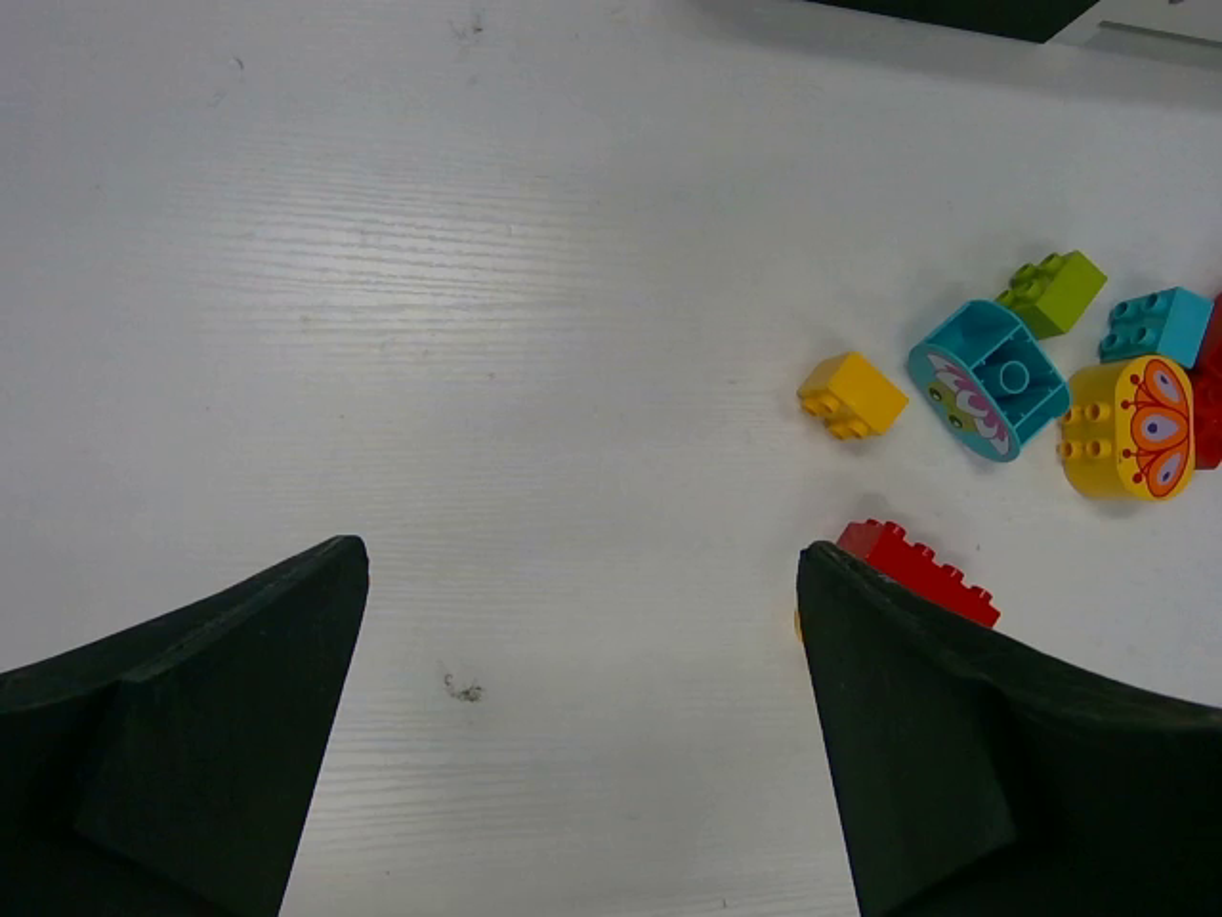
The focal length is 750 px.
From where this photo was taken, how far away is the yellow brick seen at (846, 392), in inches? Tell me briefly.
Around 11.6 inches.
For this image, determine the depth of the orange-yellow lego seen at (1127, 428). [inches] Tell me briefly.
Roughly 12.3 inches from the viewpoint.
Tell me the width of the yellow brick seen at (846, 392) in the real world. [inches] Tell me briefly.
About 1.5 inches across.
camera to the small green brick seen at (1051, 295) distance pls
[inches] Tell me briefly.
Looks like 12.2 inches.
